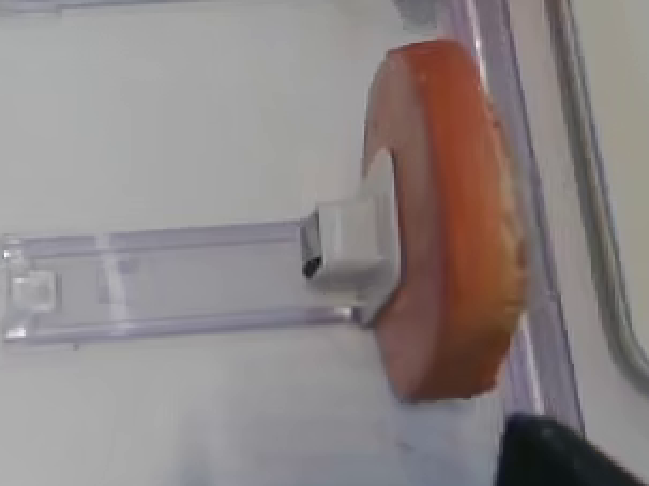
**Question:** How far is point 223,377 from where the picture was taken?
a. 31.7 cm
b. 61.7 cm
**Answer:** a.

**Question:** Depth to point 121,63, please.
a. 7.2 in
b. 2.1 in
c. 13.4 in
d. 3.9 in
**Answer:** c.

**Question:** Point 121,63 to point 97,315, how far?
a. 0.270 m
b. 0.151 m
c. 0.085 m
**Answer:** c.

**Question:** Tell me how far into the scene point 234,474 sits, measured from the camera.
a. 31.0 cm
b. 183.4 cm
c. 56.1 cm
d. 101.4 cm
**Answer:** a.

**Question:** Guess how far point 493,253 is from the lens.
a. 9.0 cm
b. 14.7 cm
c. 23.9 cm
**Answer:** c.

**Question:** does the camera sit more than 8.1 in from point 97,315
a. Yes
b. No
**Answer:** a.

